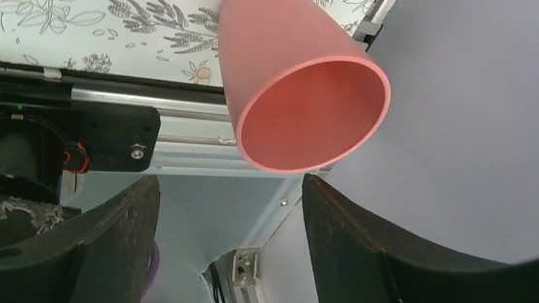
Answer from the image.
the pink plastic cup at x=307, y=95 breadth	7 centimeters
